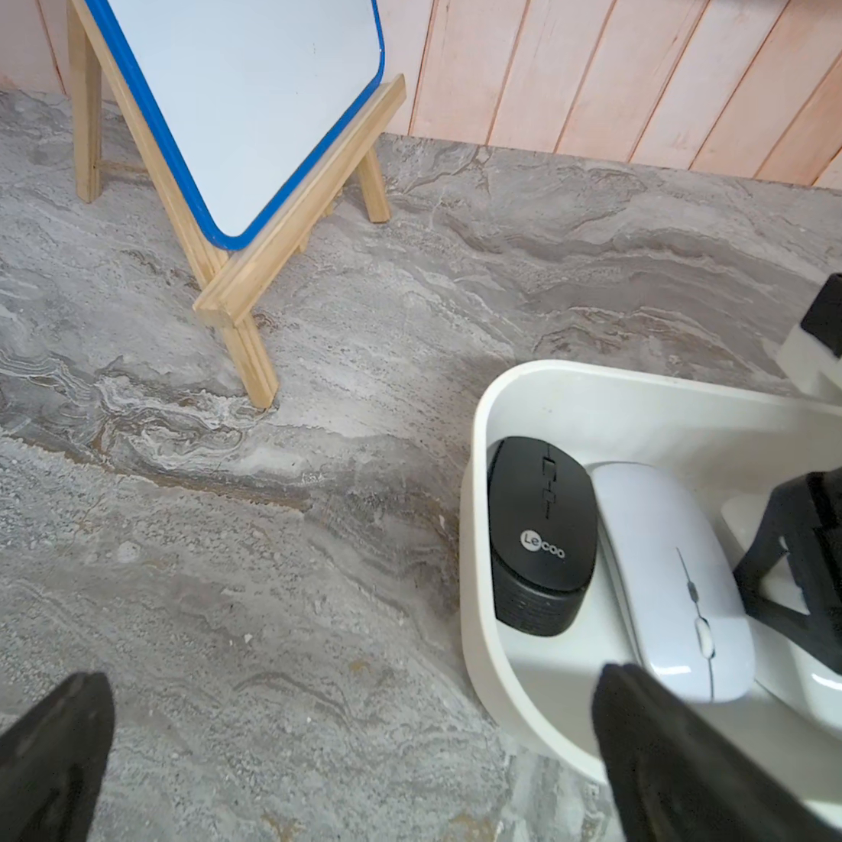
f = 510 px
Tell the distance of the fingers tips to the white mouse near 675,576. Measure in meters. Format: JSON
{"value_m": 0.211}
vertical offset of the wooden easel leg near 89,171 from the tool axis in the end effector's frame? Measure in meters. Format: JSON Count down as positive.
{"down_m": -0.056}
Find the left/right offset of the black mouse near 542,496 relative to the tips of the gripper. Measure in meters. Format: JSON Positive means left.
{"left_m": -0.092}
The wooden easel leg near 89,171: still ahead of the fingertips after they advance 0.13 metres in the direction they face? Format: JSON
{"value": true}
How far should you strafe to line up with the wooden easel leg near 89,171? Measure in meters. Format: JSON Positive means left.
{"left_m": 0.181}
